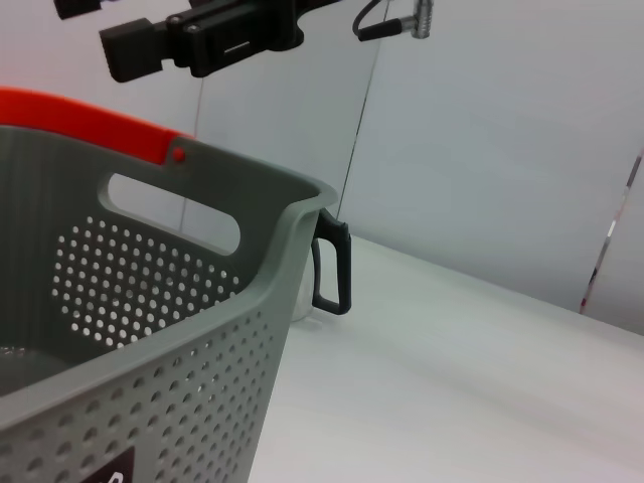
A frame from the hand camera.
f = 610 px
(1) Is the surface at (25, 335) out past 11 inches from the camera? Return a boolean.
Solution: True
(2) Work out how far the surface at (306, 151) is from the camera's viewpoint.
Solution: The depth is 32.2 inches.
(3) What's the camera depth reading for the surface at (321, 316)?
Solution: Approximately 24.9 inches.
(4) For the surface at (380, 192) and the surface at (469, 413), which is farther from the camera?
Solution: The surface at (380, 192) is further.
